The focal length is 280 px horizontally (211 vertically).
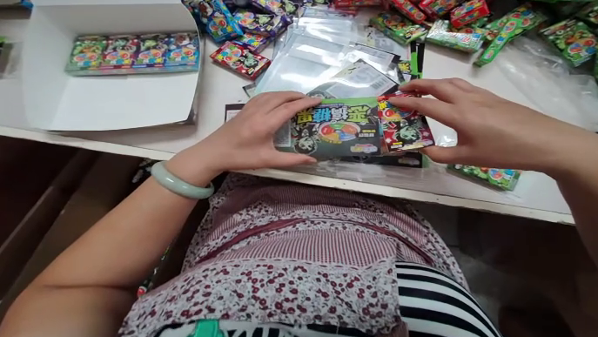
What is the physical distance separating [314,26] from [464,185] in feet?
1.22

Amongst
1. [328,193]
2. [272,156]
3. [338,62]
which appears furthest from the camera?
[328,193]

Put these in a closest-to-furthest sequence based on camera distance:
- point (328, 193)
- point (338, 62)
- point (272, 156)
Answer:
point (272, 156) → point (338, 62) → point (328, 193)

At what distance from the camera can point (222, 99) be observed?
1.289ft

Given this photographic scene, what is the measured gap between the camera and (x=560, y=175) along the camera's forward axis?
7.70 inches

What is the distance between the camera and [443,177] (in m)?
0.37

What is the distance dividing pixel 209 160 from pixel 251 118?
0.07 meters

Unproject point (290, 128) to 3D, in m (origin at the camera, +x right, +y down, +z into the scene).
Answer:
(-0.010, -0.060, 0.316)

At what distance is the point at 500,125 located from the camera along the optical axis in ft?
0.65

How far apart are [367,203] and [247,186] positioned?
0.644ft

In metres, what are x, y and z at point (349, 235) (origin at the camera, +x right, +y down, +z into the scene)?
(0.058, 0.096, 0.348)

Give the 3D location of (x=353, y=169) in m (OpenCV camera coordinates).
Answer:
(0.072, 0.000, 0.377)

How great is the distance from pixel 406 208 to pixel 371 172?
11.6 centimetres

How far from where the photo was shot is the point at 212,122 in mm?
391

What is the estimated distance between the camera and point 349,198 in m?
0.44

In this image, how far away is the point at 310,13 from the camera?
0.38m

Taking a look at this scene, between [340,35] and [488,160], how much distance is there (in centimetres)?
31.5

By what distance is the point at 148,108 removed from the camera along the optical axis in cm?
36.5

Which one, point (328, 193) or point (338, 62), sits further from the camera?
point (328, 193)

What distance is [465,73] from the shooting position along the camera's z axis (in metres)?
0.39

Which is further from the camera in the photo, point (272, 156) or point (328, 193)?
point (328, 193)

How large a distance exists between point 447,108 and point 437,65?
241 mm
